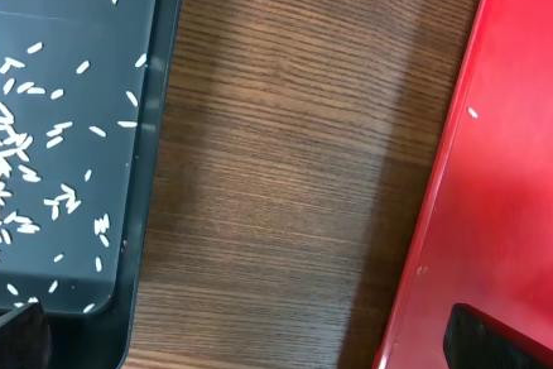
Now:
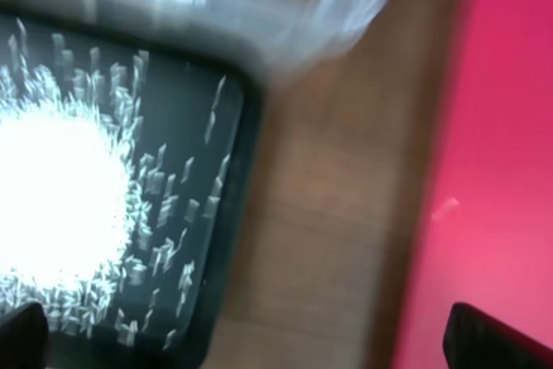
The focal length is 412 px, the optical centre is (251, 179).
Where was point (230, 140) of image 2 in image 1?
[143, 32]
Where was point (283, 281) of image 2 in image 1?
[236, 230]
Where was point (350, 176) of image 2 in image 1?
[328, 80]
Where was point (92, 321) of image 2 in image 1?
out of view
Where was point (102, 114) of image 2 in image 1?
out of view
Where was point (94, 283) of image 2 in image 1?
out of view
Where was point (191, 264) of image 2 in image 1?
[103, 219]
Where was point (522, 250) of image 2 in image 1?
[547, 172]
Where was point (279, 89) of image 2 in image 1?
out of view
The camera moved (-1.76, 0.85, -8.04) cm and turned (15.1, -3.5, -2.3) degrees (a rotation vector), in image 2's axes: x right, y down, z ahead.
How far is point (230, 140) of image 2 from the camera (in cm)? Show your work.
Match in image 1: (143, 32)
Lens distortion: small
Corrected for the turn = (143, 32) rotated by (-15.1, 3.5, 2.3) degrees = (178, 144)
Shift in x = 178 - 230 = -52 px
Pixels from centre = 178 - 251 = -73 px
Depth = (focal length * move right - pixels from centre * move ahead) / shift = (412 * (-1.76) - (-73) * (-8.04)) / (-52) = (-725.12 - 586.92) / (-52) = -1312.04 / (-52) = 25.2 cm
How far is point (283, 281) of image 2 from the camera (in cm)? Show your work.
Match in image 1: (236, 230)
Lens distortion: small
Corrected for the turn = (236, 230) rotated by (-15.1, 3.5, 2.3) degrees = (257, 347)
Shift in y = 347 - 281 = 66 px
Pixels from centre = 347 - 179 = 168 px
Depth = (focal length * move down - pixels from centre * move ahead) / shift = (412 * 0.85 - 168 * (-8.04)) / 66 = (350.2 - (-1350.72)) / 66 = 1700.92 / 66 = 25.8 cm
